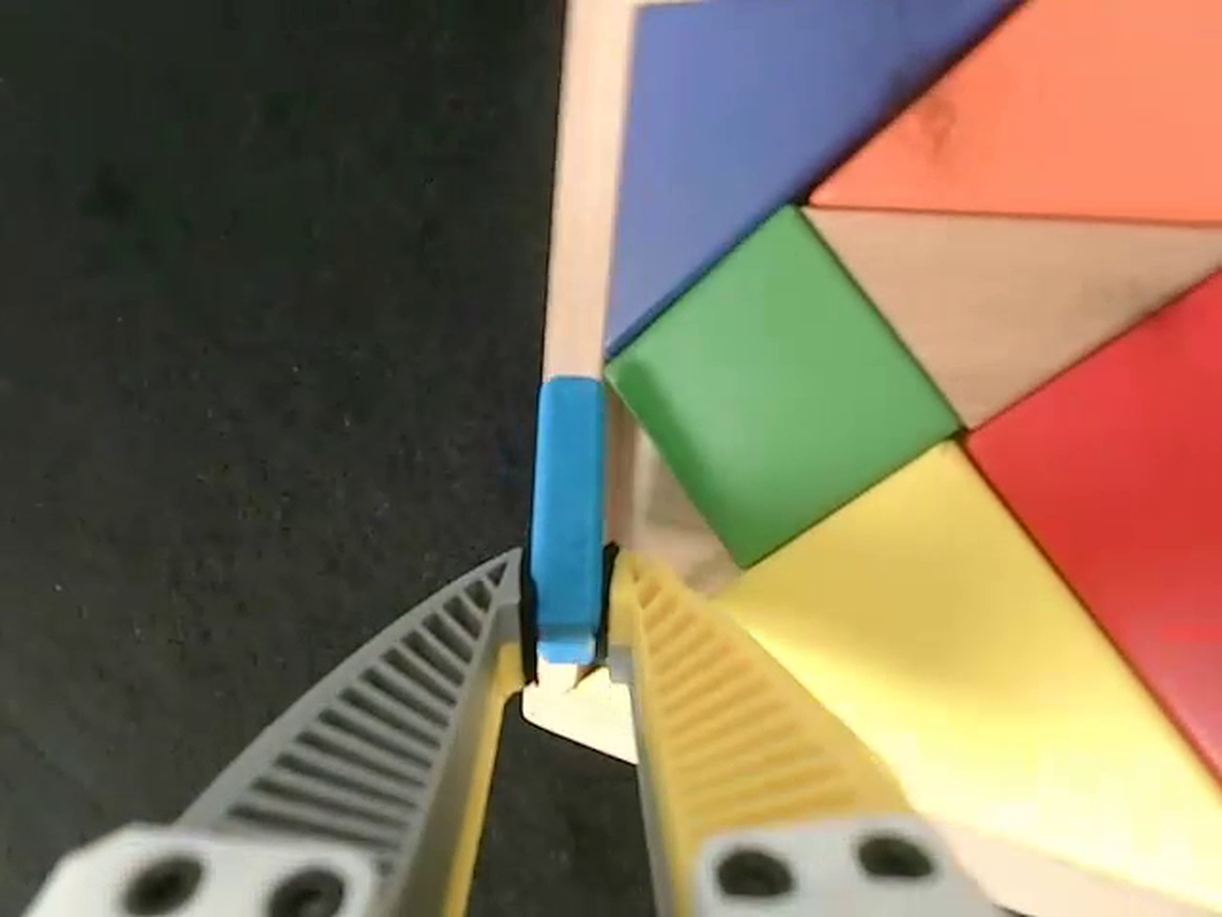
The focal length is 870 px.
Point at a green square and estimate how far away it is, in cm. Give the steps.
Pixel: (778, 396)
Opposite edges: (699, 282), (852, 497)
Size in the image = sqrt((852 - 699)**2 + (497 - 282)**2) = 264 px
Real size ~ 3.9 cm
Depth = focal length * real size / size in the image = 870 * 3.9 / 264 = 12.9 cm
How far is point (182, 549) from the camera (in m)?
0.22
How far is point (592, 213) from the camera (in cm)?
14.1
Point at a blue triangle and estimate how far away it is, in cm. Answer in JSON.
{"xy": [757, 94], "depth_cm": 12.3}
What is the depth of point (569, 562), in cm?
12.4
